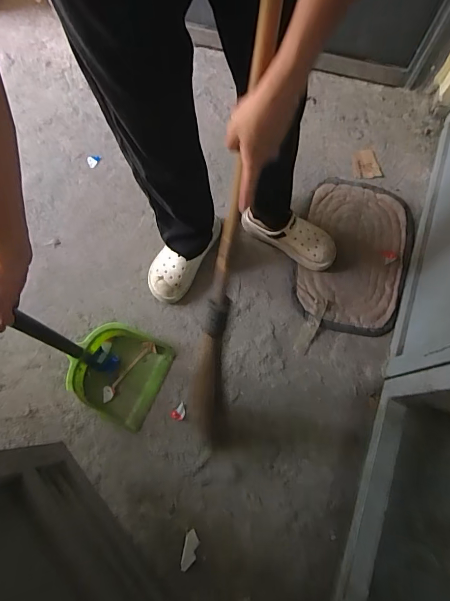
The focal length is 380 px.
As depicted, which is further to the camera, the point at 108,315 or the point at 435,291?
the point at 108,315

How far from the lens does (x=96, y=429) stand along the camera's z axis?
955mm

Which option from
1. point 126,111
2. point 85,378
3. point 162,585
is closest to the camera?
point 126,111

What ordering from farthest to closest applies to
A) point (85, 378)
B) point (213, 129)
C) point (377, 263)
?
point (213, 129) → point (377, 263) → point (85, 378)

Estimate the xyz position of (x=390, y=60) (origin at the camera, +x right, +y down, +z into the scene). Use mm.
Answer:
(532, -773, 1227)

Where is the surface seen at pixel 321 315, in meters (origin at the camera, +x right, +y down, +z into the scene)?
(0.269, 0.040, 1.060)

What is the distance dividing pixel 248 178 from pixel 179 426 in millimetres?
684

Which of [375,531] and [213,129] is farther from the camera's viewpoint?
[213,129]

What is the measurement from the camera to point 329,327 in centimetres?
106.8

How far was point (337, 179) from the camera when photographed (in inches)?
47.30

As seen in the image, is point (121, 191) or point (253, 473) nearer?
point (253, 473)

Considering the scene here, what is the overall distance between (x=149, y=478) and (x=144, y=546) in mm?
141

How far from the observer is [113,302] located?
1.067 metres

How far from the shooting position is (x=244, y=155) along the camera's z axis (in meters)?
0.508

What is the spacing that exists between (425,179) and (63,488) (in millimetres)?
1287

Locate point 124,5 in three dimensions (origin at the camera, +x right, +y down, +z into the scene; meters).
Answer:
(-0.130, -0.380, 0.491)

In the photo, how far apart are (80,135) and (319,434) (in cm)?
116.6

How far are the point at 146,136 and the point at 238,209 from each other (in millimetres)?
244

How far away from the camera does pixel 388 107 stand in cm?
127.0

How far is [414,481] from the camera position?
961mm

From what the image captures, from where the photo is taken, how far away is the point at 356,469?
3.112 feet

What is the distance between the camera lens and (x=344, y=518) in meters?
0.912

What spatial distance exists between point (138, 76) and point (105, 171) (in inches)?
26.71
